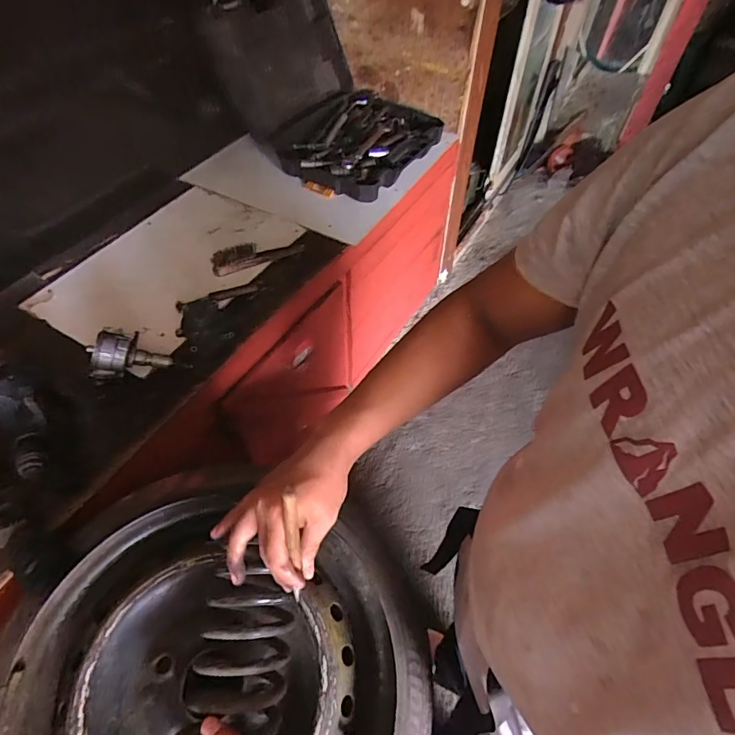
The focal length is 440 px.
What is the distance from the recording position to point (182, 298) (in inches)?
37.23

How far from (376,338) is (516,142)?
4.224 ft

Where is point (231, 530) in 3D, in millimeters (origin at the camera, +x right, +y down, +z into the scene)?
(-133, 160, 436)

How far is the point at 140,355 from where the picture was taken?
0.796 metres

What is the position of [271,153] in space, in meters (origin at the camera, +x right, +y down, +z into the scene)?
(-0.261, -0.582, 1.208)

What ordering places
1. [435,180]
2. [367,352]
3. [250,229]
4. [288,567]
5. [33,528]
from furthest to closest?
[367,352] → [435,180] → [250,229] → [33,528] → [288,567]

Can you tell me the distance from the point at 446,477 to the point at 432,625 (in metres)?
0.422

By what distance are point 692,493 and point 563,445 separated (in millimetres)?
85

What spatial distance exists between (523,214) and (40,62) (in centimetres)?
190.1

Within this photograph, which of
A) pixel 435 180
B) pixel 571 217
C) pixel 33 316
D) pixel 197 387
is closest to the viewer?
pixel 571 217

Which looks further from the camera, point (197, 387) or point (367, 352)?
point (367, 352)

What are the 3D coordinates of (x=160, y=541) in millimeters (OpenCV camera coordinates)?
(-249, 210, 535)

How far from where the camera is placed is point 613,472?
24.1 cm

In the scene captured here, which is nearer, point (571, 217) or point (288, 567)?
point (571, 217)

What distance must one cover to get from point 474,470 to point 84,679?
1.185 metres

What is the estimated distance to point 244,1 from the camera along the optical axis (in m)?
1.008

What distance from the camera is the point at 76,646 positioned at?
1.557 feet

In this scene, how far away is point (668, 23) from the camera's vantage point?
1.773 meters

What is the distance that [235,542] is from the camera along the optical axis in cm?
41.1

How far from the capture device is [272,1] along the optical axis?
43.51 inches

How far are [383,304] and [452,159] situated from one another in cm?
50.2

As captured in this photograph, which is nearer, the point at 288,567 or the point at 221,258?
the point at 288,567

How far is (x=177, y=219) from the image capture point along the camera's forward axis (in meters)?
1.062
